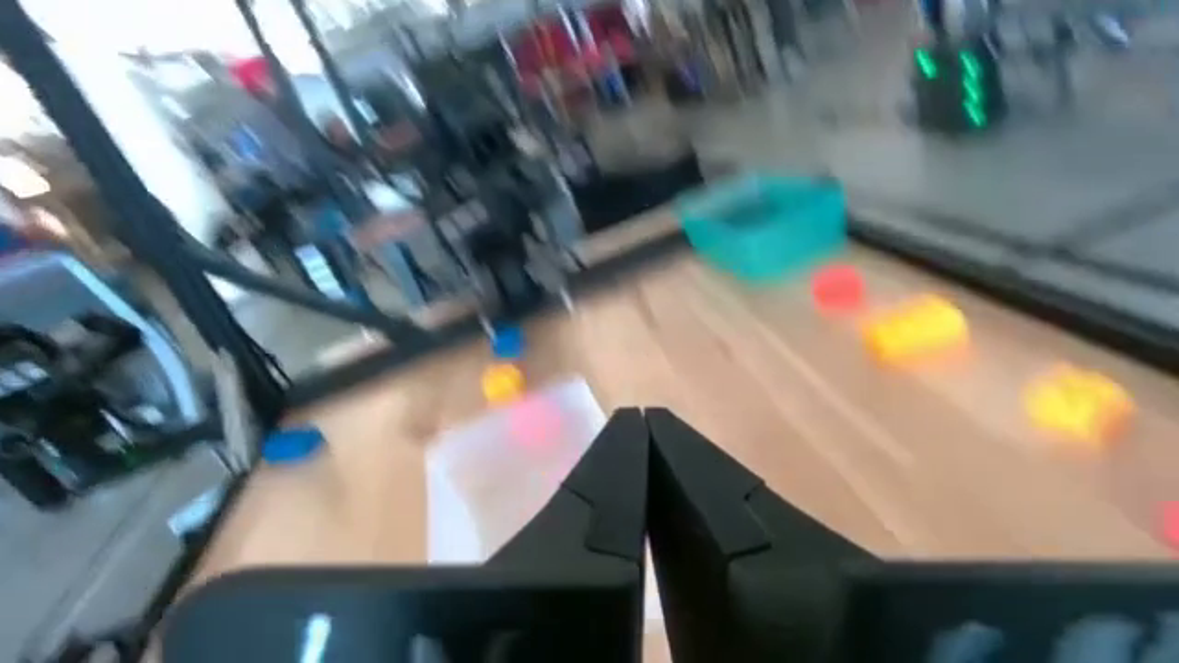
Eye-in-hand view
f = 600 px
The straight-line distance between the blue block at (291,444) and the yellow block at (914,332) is 62 cm.
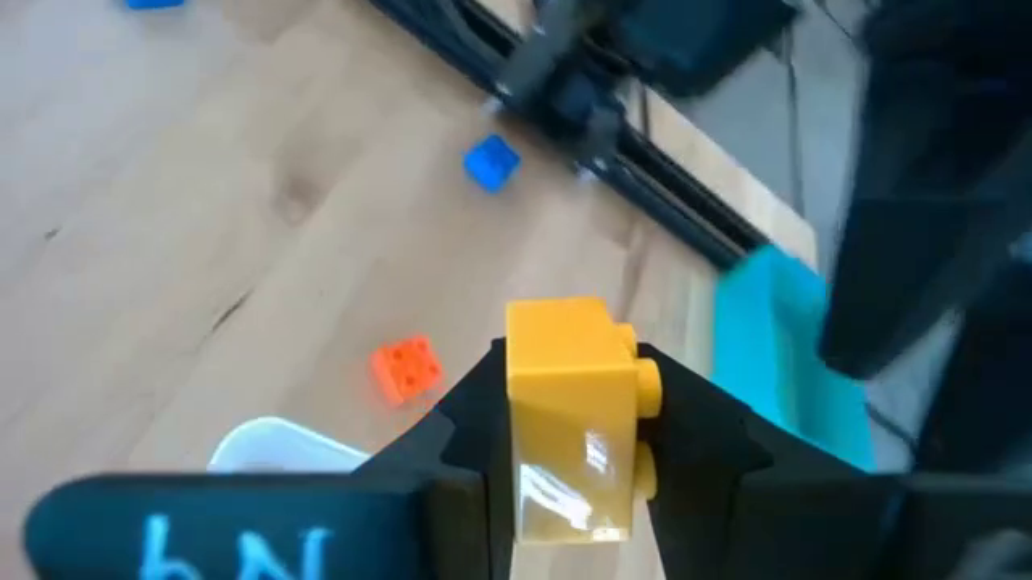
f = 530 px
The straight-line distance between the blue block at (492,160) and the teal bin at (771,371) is 28 cm.
